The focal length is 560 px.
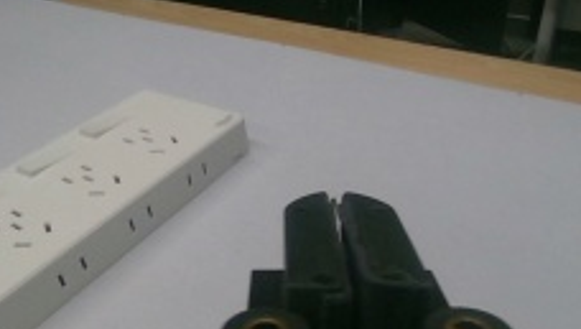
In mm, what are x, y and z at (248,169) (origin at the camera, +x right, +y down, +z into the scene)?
(-26, 4, 333)

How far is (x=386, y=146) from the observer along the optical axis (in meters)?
0.350

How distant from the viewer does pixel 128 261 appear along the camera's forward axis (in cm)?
26.9

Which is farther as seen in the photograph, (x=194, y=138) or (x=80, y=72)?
(x=80, y=72)

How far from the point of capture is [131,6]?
26.73 inches

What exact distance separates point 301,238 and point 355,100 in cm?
32.1

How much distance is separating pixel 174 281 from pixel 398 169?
0.483 ft

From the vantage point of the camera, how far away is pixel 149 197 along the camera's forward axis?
0.280 m

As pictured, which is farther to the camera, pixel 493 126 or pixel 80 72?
pixel 80 72

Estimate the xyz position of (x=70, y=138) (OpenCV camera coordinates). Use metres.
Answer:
(-0.130, -0.015, 0.324)

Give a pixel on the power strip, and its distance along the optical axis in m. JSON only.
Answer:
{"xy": [42, 233], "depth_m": 0.251}

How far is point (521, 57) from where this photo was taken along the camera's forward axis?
191.3 centimetres

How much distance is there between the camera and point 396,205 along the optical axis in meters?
0.299

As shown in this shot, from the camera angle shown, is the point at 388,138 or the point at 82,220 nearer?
the point at 82,220

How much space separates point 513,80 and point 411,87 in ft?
0.310

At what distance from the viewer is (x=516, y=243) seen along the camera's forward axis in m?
0.269

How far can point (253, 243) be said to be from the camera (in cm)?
27.6
